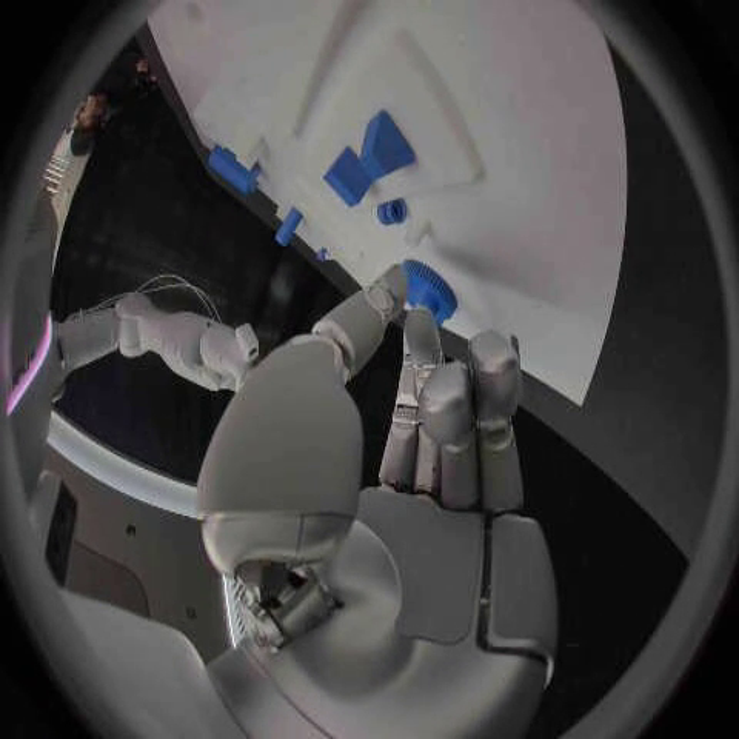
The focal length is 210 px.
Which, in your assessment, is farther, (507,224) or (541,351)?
(541,351)

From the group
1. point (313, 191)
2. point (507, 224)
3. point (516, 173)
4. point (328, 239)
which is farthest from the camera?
point (328, 239)

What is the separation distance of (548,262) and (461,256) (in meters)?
0.058

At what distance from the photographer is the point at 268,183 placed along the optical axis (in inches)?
8.79

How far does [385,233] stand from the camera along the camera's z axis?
161 mm

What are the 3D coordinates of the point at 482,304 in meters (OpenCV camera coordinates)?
(0.087, -0.041, 0.146)

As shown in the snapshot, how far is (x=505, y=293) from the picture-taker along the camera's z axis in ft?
0.373

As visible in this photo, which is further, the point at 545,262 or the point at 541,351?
the point at 541,351

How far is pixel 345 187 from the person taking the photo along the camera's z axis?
0.309 ft

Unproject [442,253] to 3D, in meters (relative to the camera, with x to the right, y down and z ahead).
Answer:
(0.049, -0.065, 0.131)

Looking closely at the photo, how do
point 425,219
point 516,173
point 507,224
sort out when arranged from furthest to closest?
point 425,219 > point 507,224 > point 516,173

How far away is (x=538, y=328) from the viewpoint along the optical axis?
0.111 meters

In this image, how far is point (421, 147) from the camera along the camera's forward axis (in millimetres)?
63

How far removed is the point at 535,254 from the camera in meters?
0.074

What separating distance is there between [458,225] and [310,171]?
0.129 m

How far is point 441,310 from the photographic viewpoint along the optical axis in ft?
0.585

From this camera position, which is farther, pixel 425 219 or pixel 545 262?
pixel 425 219

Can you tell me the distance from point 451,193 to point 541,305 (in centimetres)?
7.1

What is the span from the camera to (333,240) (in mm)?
246

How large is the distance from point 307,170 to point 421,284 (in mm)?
126

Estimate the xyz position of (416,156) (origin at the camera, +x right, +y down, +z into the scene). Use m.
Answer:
(0.019, -0.072, 0.069)

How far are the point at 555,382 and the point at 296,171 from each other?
276 millimetres

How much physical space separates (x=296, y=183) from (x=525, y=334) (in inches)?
9.39
